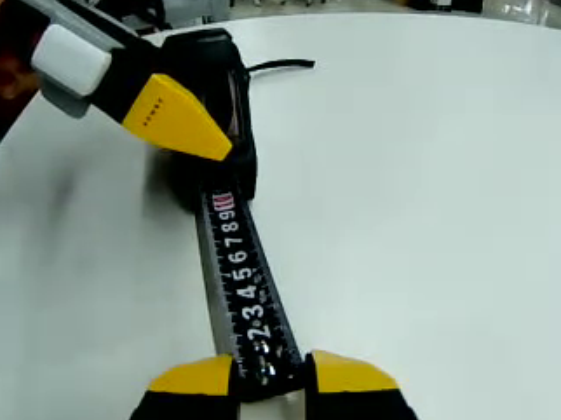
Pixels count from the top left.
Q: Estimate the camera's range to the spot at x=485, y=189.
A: 8 in
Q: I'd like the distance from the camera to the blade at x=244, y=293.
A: 6 in
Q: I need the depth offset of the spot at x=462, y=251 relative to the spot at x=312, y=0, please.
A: -142 in
